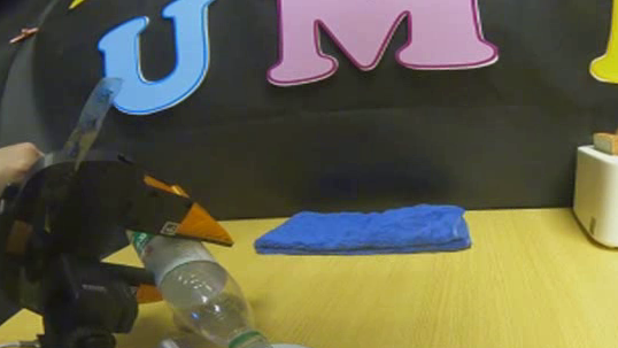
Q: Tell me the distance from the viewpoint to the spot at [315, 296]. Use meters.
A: around 0.438 meters
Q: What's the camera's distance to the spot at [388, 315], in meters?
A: around 0.359 meters
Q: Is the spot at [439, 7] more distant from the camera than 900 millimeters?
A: no
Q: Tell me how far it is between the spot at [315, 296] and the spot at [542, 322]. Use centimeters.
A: around 27.3 centimeters
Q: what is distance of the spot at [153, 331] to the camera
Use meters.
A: around 0.429 meters
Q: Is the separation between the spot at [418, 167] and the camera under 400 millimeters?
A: no
